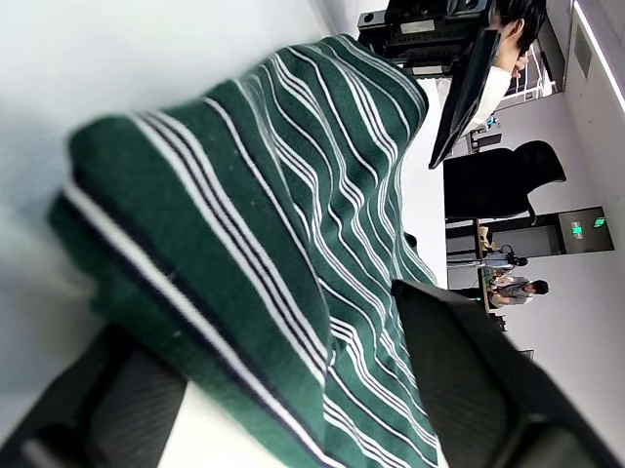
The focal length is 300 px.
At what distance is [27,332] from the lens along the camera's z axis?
0.246ft

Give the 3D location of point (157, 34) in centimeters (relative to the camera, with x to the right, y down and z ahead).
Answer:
(-5.7, -8.4, 11.1)

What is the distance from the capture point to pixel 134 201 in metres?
0.074

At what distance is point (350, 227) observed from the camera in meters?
0.176

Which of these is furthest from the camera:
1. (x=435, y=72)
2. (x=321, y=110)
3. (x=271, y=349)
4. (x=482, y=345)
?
(x=435, y=72)

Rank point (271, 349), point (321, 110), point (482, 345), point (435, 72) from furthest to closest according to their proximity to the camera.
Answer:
point (435, 72) → point (321, 110) → point (271, 349) → point (482, 345)

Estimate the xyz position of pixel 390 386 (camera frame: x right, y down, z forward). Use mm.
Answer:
(55, 88, 201)

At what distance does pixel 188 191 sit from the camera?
0.268 feet

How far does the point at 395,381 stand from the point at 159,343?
0.179 m

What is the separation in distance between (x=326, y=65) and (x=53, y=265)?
6.02 inches

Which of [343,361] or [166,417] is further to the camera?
[343,361]

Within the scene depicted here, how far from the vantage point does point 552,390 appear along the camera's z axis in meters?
0.052

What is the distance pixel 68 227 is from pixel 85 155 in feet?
0.060

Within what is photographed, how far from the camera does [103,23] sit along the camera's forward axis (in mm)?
97

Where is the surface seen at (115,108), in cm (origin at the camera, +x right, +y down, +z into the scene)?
(-6.3, -4.9, 9.7)

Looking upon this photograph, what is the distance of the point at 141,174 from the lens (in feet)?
0.247

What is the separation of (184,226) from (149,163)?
0.018m

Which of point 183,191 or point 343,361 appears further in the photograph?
point 343,361

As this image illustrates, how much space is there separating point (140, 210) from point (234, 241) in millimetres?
26

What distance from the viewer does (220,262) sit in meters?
0.084

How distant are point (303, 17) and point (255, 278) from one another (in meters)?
0.198

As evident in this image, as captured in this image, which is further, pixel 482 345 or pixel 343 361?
pixel 343 361

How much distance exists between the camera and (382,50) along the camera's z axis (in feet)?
0.801
